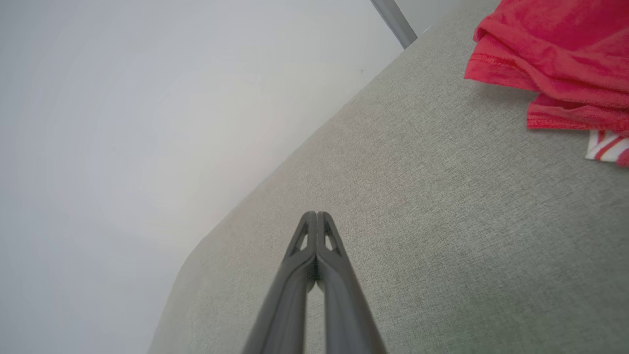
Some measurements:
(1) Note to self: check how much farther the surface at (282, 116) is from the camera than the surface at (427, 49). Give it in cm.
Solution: 24.4 cm
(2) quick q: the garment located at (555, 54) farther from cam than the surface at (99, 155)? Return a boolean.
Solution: false
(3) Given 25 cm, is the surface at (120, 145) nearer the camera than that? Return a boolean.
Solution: false
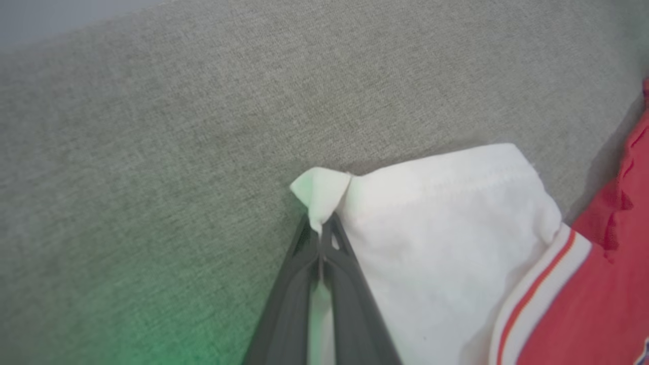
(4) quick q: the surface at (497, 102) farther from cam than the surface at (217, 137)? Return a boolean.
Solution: true
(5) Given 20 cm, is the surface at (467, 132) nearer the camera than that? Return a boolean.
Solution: true
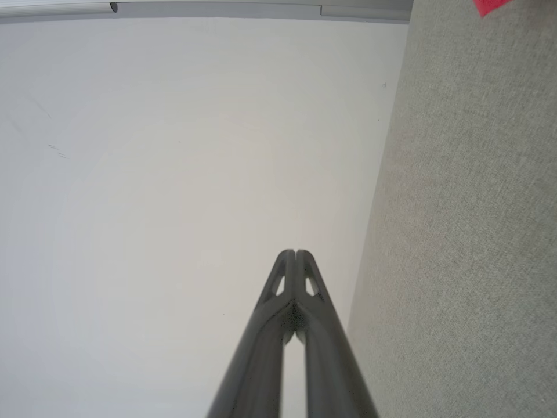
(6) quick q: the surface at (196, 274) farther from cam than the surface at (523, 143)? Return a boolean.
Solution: true
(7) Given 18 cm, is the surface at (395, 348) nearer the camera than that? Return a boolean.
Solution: false
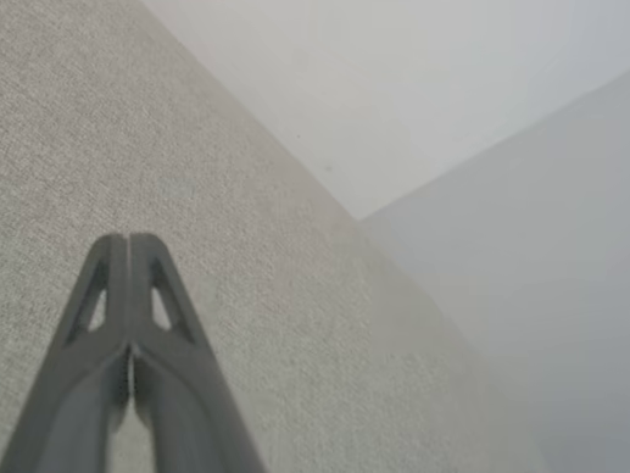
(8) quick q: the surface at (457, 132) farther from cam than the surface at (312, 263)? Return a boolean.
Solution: true
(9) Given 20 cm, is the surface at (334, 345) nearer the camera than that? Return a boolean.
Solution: false
